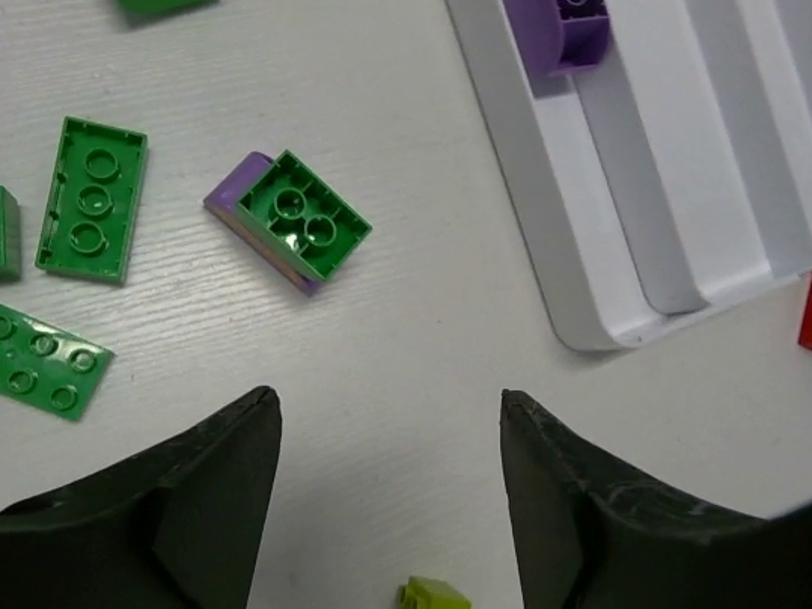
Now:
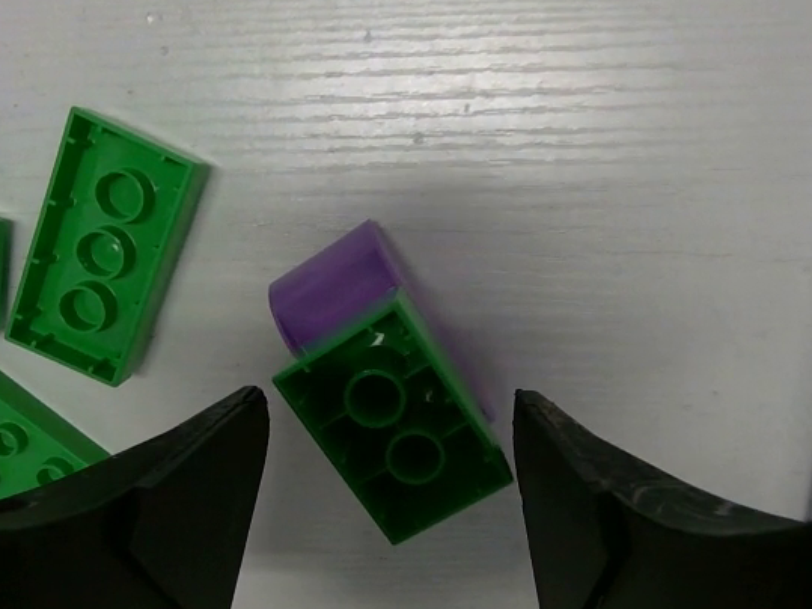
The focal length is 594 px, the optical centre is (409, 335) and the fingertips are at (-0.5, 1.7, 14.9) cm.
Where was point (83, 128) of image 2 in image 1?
[72, 129]
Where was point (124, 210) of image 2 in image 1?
[102, 175]
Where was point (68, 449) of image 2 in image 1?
[88, 338]
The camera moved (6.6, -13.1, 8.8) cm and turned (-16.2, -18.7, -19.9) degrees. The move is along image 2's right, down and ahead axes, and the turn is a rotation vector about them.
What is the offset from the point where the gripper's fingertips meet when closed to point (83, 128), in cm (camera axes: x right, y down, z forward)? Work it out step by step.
In image 1: (72, 129)
Lens distortion: small
Corrected for the turn = (72, 129) rotated by (16.2, 18.7, 19.9) degrees = (379, -129)
Parallax in x = 379 - 83 = 296 px
Pixels from centre = 379 - 409 = -30 px
Depth = (focal length · move right - pixels from centre · move ahead) / parallax = (594 · 6.6 - (-30) · 8.8) / 296 = (3920.4 - (-264)) / 296 = 4184.4 / 296 = 14.1 cm
Right of the camera = (x - centre x) · depth / focal length = (83 - 409) · 14.1 / 594 = -7.7 cm
Down from the camera = (y - centre y) · depth / focal length = (128 - 335) · 14.1 / 594 = -4.9 cm
Offset = (right, down, depth) - fingertips = (-7.7, -4.9, 14.1) - (-0.5, 1.7, 14.9) = (-7.2, -6.6, -0.8) cm
Is that point where the fingertips would close? no
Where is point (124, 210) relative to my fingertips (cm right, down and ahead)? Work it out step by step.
In image 1: (102, 175)
Lens distortion: small
Corrected for the turn = (102, 175) rotated by (16.2, 18.7, 19.9) degrees = (393, -68)
Parallax in y = -68 - 210 = -278 px
Pixels from centre = -68 - 335 = -403 px
Depth = (focal length · move down - pixels from centre · move ahead) / parallax = (594 · (-13.1) - (-403) · 8.8) / (-278) = (-7781.4 - (-3546.4)) / (-278) = -4235 / (-278) = 15.2 cm
Right of the camera = (x - centre x) · depth / focal length = (124 - 409) · 15.2 / 594 = -7.3 cm
Down from the camera = (y - centre y) · depth / focal length = (210 - 335) · 15.2 / 594 = -3.2 cm
Offset = (right, down, depth) - fingertips = (-7.3, -3.2, 15.2) - (-0.5, 1.7, 14.9) = (-6.8, -4.9, 0.3) cm
Is that point where the fingertips would close? no
